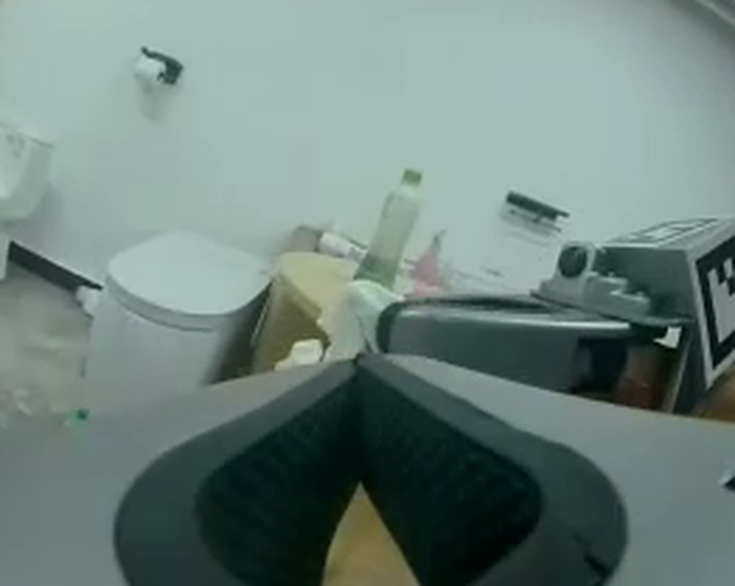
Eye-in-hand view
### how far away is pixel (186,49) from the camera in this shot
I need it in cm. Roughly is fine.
143 centimeters.

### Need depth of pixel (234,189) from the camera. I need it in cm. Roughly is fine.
163 centimeters.

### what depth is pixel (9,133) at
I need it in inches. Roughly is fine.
45 inches.

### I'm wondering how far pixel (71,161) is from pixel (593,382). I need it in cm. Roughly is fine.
194 centimeters.

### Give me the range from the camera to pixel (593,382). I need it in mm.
188 millimeters.

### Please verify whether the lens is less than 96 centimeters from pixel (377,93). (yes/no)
No.

